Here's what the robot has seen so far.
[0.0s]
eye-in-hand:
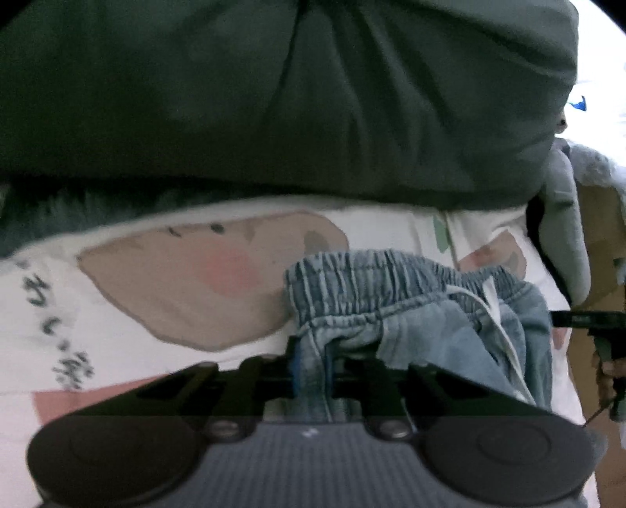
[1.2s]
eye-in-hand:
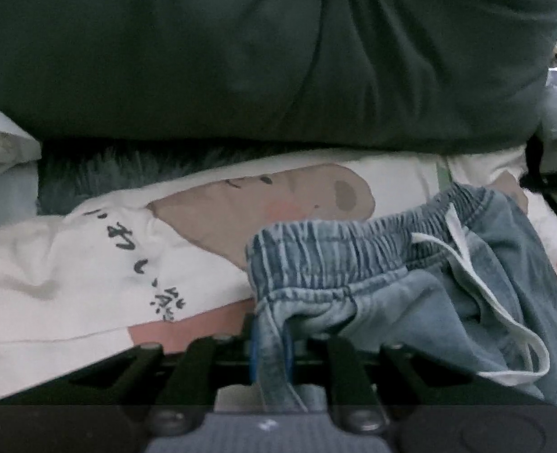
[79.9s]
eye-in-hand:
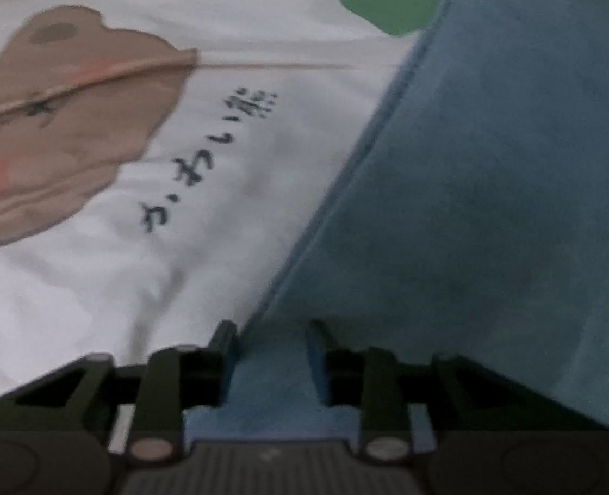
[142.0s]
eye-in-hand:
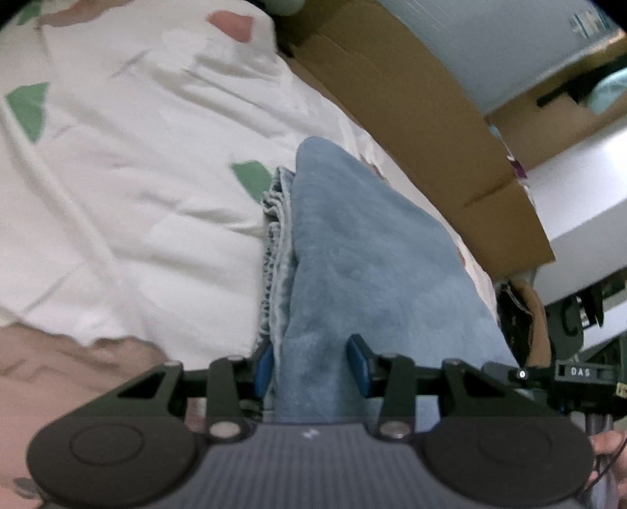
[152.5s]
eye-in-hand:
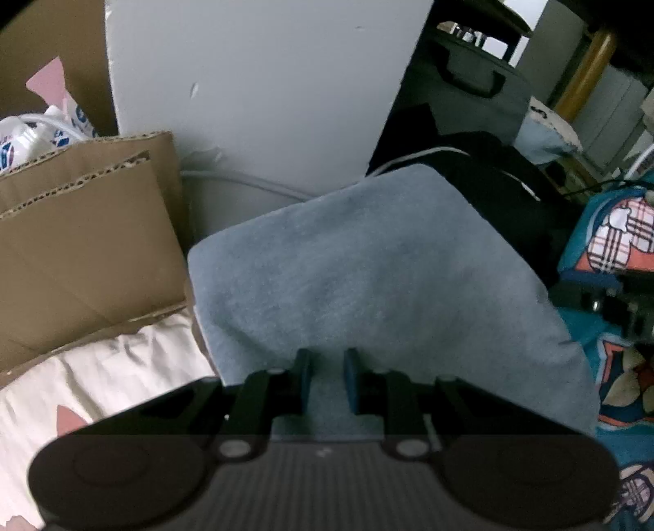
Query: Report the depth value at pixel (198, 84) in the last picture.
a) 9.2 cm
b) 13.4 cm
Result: b)
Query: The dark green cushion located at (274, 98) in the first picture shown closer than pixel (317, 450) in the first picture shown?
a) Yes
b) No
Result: b)
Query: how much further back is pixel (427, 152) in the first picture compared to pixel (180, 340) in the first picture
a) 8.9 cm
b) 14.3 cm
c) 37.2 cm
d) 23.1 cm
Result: a)
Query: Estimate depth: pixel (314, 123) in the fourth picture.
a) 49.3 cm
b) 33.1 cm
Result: b)
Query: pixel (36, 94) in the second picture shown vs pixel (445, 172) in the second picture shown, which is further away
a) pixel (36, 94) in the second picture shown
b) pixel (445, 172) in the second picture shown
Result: b)
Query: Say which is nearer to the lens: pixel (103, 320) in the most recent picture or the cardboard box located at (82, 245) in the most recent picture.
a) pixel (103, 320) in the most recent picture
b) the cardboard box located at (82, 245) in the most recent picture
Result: b)
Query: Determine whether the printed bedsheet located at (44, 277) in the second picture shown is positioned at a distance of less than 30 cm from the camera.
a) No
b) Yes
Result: b)
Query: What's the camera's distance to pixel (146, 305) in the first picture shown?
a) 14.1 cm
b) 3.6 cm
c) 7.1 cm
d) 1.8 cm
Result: a)
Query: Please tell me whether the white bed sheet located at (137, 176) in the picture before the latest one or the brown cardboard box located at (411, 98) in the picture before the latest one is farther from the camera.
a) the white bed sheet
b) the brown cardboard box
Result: b)
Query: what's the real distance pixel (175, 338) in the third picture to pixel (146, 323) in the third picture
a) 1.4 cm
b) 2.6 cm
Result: a)
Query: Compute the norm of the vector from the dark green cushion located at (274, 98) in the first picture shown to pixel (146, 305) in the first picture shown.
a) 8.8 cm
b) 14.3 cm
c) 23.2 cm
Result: b)
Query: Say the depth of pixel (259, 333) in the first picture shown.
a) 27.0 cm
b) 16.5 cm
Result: b)
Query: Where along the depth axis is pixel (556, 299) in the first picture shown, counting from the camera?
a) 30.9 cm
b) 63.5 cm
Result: a)
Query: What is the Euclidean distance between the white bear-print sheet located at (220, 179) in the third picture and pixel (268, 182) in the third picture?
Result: 2.2 cm.
